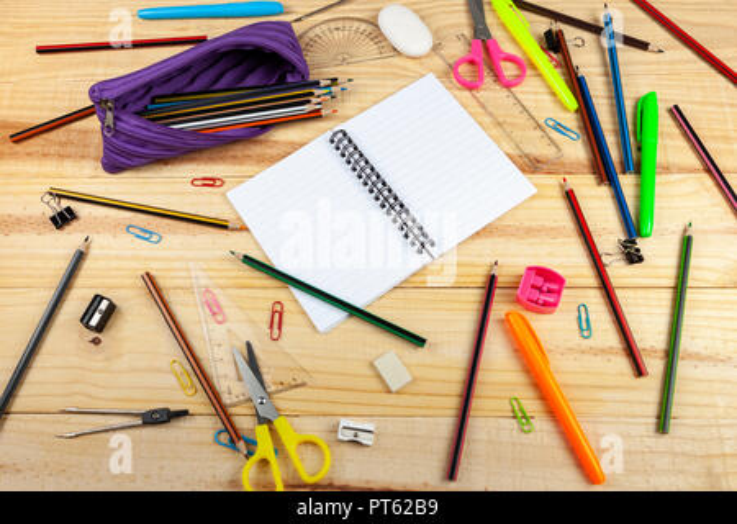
- Not the length, the width: how wide is the blue colored pencil at <606, 158> in mm?
- Approximately 7 millimeters
- the green colored pencil at <675, 333>, width
I need it in mm.
- Approximately 8 millimeters
- How far should the jaws open to grab the colored pencil at <472, 377> in mm?
- Approximately 6 millimeters
- From the image, estimate how long the colored pencil at <472, 377> really is. I need it in mm.
- Approximately 170 millimeters
